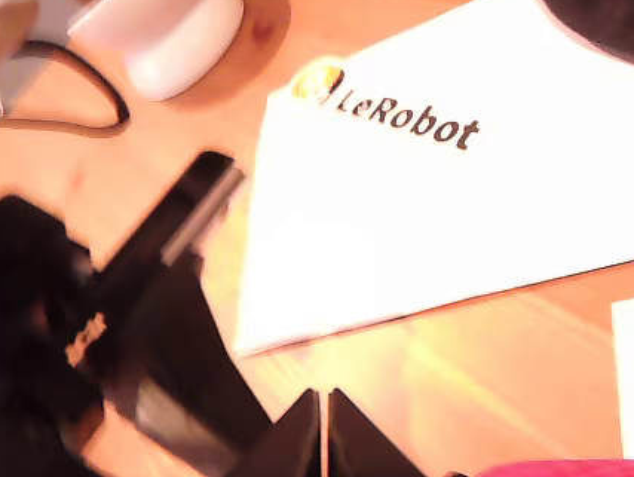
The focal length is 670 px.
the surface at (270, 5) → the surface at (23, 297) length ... 18.5 inches
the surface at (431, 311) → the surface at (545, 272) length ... 2.1 inches
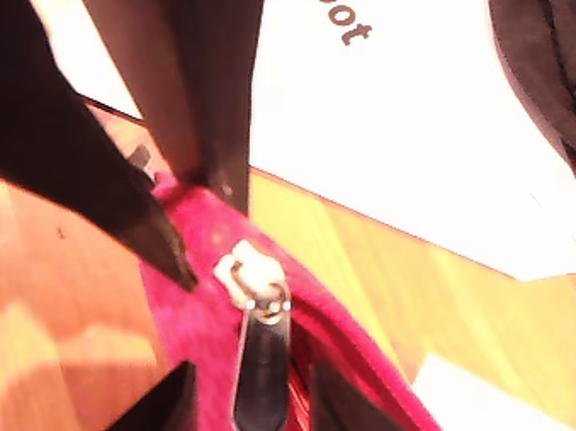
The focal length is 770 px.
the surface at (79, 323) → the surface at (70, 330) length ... 0.2 inches
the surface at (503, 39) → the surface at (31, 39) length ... 14.5 inches
